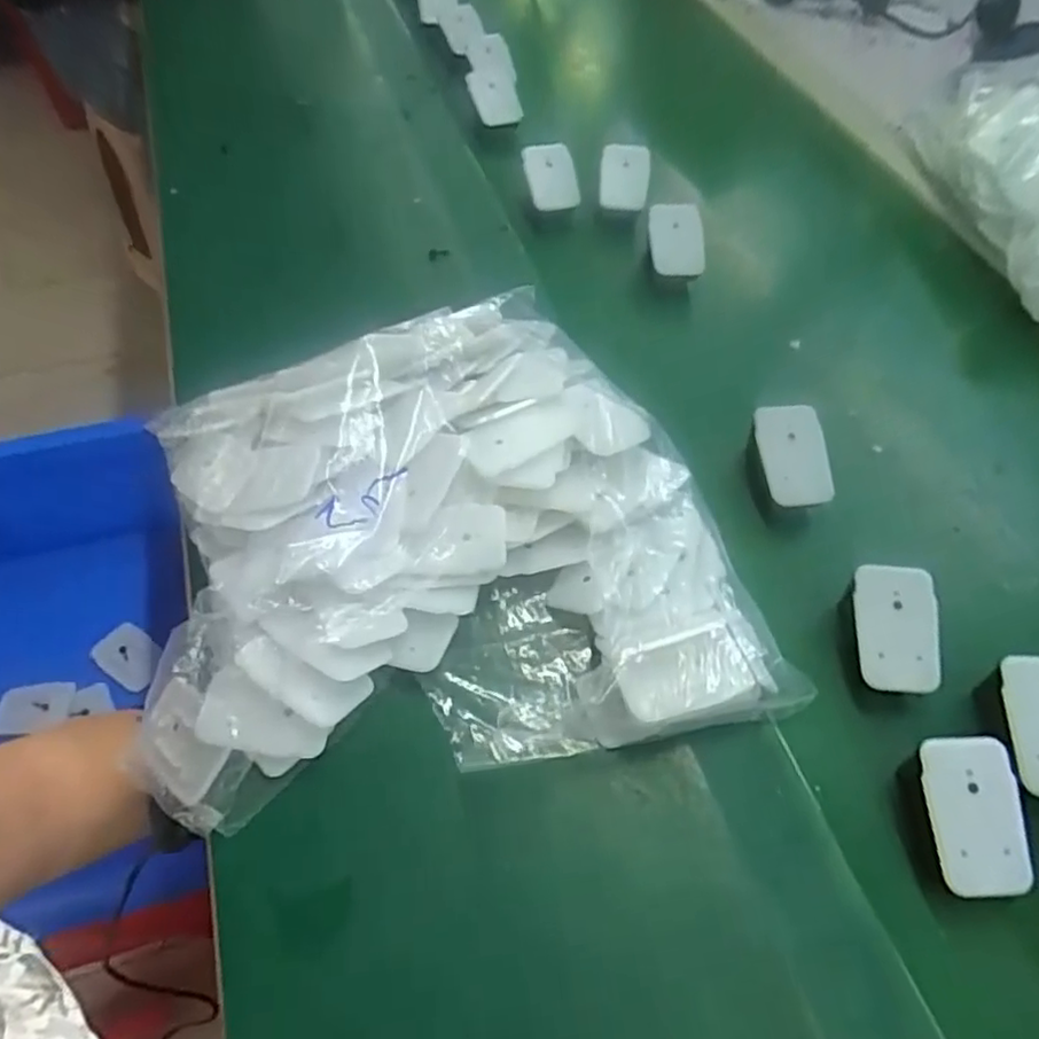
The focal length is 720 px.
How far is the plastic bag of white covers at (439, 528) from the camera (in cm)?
43.6
